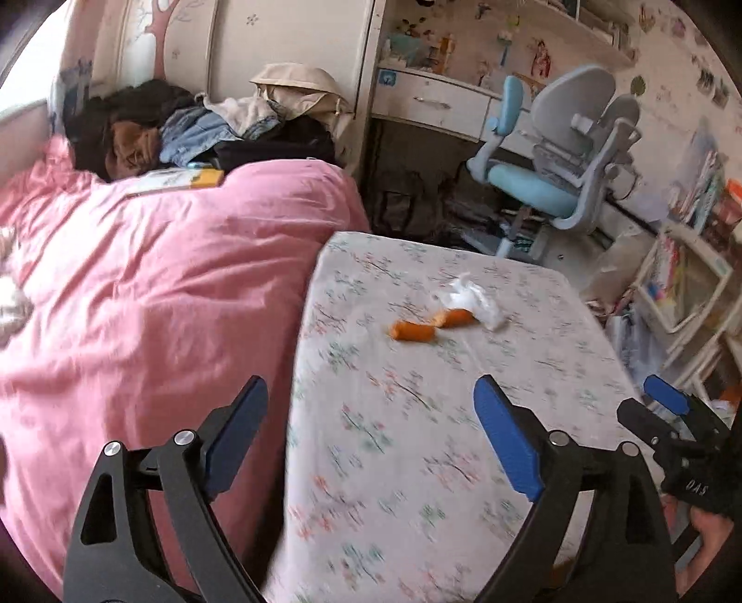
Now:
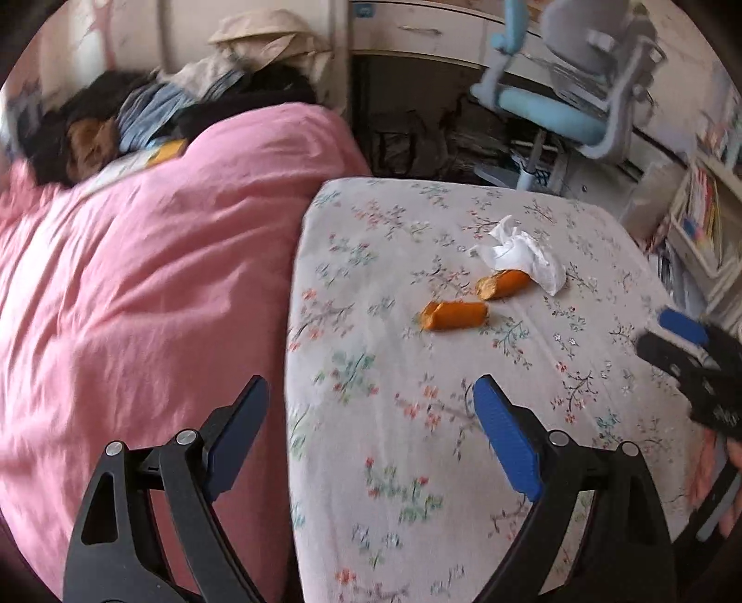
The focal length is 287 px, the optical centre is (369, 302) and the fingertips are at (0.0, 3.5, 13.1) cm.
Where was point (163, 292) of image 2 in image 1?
[217, 285]
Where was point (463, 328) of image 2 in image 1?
[418, 341]
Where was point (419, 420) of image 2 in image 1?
[381, 389]
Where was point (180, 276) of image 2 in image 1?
[231, 277]
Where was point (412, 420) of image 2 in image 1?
[377, 389]
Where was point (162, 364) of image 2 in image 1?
[214, 331]
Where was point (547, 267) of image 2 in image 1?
[488, 310]
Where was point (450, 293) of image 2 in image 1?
[412, 319]
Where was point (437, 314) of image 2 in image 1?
[401, 330]
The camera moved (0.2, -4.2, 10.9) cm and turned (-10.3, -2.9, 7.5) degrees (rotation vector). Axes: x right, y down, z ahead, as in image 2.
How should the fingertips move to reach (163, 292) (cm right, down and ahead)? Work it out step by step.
In image 1: (217, 285)
Lens distortion: too large to triangulate
Depth ≈ 17.9 cm
Right of the camera ≈ -15.9 cm
Down from the camera ≈ -0.7 cm
From the fingertips = (right, down, depth) − fingertips = (-15.9, -0.7, 17.9) − (0.0, 3.5, 13.1) = (-15.9, -4.2, 4.8) cm
If I closed now, would that point be between the fingertips? no
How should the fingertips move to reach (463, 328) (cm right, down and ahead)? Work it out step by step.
In image 1: (418, 341)
Lens distortion: small
Without the rotation = (418, 341) rotated by (10.3, 2.9, -7.5) degrees = (434, 282)
Shift in y = 282 − 328 = -46 px
Pixels from centre = 282 − 302 = -20 px
Depth = (focal length × move down − pixels from centre × move ahead) ÷ shift = (287 × (-4.2) − (-20) × 10.9) ÷ (-46) = (-1205.4 − (-218)) ÷ (-46) = -987.4 ÷ (-46) = 21.5 cm
Right of the camera ≈ 7.4 cm
Down from the camera ≈ 2.0 cm
From the fingertips = (right, down, depth) − fingertips = (7.4, 2.0, 21.5) − (0.0, 3.5, 13.1) = (7.4, -1.5, 8.4) cm
If I closed now, would that point be between the fingertips? no
